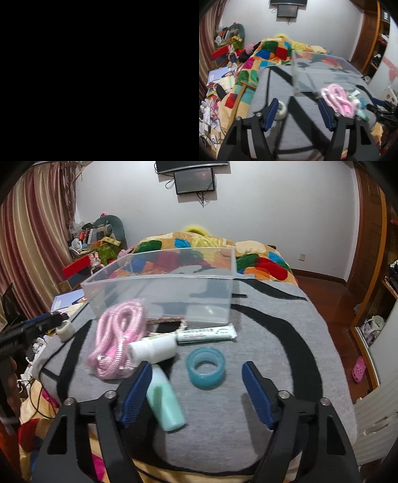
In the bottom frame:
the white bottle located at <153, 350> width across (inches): 1.1
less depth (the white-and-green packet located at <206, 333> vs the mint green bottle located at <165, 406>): mint green bottle
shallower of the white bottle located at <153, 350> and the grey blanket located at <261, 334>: white bottle
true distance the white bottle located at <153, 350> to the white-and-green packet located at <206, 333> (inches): 2.7
